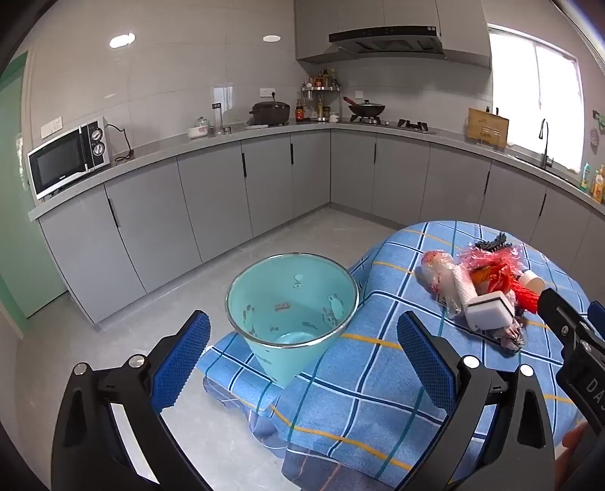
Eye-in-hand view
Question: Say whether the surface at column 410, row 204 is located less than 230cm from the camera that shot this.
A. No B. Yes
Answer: B

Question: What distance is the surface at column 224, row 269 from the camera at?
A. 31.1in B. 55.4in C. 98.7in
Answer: B

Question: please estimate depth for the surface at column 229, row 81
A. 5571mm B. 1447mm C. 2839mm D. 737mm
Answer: B

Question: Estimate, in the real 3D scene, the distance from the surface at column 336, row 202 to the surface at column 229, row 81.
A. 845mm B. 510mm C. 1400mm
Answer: C

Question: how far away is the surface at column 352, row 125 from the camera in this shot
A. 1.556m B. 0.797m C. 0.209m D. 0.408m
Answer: A

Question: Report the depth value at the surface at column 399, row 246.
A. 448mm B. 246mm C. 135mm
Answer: A

